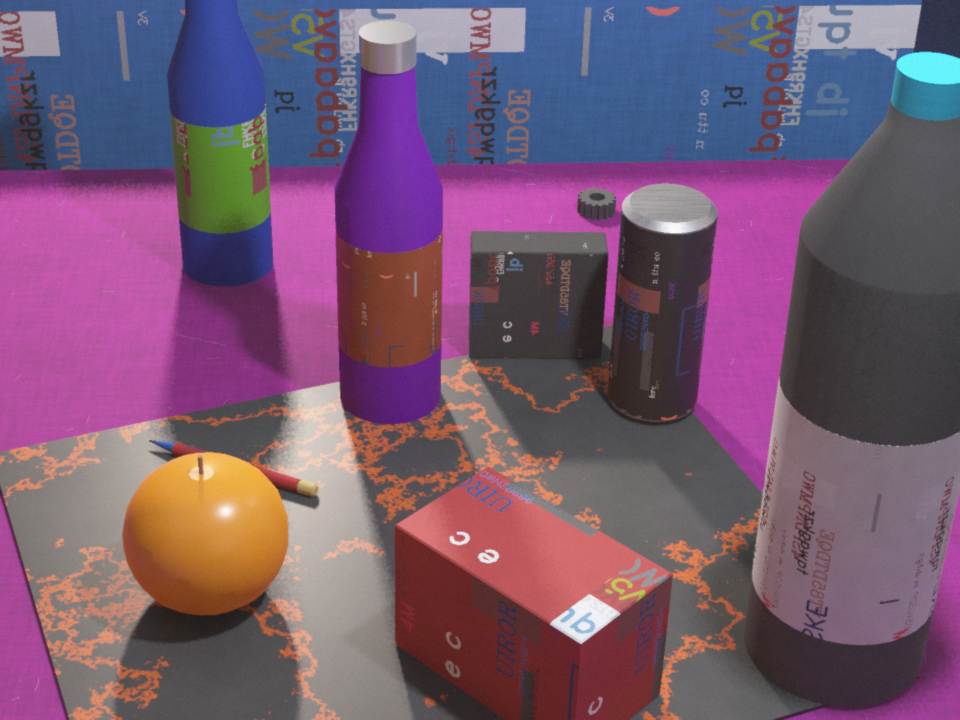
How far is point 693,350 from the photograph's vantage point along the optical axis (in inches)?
39.93

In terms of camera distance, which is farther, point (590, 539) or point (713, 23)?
point (713, 23)

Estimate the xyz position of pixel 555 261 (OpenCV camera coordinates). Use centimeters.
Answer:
(4.5, -5.8, 105.4)

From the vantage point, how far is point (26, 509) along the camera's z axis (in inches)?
37.78

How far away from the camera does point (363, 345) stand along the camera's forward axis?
1.005 metres

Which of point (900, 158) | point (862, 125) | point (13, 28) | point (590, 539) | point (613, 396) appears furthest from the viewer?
point (862, 125)

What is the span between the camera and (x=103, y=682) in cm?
85.2

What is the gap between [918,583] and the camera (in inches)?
32.10

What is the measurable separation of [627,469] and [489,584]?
0.715 feet

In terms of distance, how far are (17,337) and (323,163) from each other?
391 mm

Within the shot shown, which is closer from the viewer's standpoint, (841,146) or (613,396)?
(613,396)

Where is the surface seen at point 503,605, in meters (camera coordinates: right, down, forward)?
(0.011, 0.110, 0.800)

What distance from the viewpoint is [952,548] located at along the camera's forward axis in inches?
37.53

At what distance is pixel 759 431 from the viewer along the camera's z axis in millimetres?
1038

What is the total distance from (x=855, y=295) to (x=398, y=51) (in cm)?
30.3

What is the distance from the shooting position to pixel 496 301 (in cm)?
106.8

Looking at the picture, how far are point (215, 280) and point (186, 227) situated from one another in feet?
0.129
